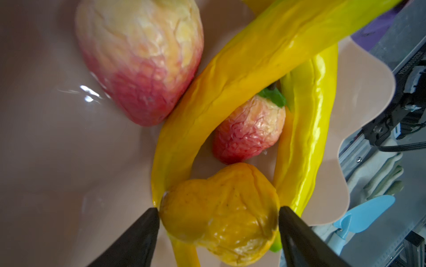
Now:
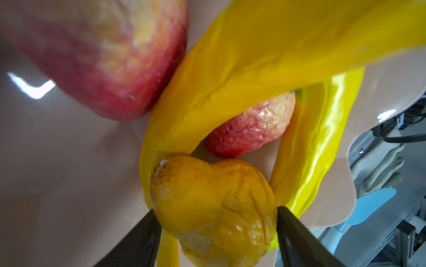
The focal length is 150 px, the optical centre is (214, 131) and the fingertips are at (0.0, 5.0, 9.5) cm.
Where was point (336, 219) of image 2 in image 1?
[333, 217]
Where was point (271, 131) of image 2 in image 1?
[267, 138]
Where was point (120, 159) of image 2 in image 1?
[144, 161]
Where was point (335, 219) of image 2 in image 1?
[332, 217]
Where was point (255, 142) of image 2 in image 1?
[254, 149]
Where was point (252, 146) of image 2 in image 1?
[252, 152]
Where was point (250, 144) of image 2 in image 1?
[251, 150]
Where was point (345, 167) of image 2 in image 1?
[337, 168]
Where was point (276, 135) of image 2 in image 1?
[271, 141]
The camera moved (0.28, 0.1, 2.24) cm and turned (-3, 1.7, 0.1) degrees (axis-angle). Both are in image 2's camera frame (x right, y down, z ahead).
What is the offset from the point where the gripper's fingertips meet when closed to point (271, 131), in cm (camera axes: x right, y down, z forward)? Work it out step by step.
Match in image 1: (267, 138)
Lens distortion: small
Corrected for the turn = (267, 138) rotated by (3, -1.7, -0.1) degrees = (262, 130)
Shift in x = 262 - 271 = -9 px, too small to triangulate
Estimated depth: about 8.4 cm
Right of the camera = (x - centre x) * depth / focal length = (271 - 214) * 8.4 / 150 = 3.2 cm
Down from the camera = (y - centre y) * depth / focal length = (131 - 131) * 8.4 / 150 = 0.0 cm
From the fingertips = (right, down, depth) - fingertips = (3.2, 0.0, 8.4) - (0.0, 5.0, 9.5) = (3.2, -5.0, -1.1) cm
Is that point where the fingertips would close? no
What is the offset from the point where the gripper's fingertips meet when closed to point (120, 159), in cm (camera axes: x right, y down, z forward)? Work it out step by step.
Match in image 1: (144, 161)
Lens distortion: small
Corrected for the turn = (144, 161) rotated by (3, -1.7, -0.1) degrees = (139, 153)
Shift in x = 139 - 120 = 19 px
Pixels from centre = 139 - 214 = -75 px
Depth = (focal length * move right - pixels from centre * move ahead) / shift = (150 * 0.28 - (-75) * 2.24) / 19 = (42 - (-168)) / 19 = 210 / 19 = 11.1 cm
Right of the camera: about -7.0 cm
Down from the camera: about 1.9 cm
From the fingertips = (right, down, depth) - fingertips = (-7.0, 1.9, 11.1) - (0.0, 5.0, 9.5) = (-7.0, -3.1, 1.6) cm
Is that point where the fingertips would close? no
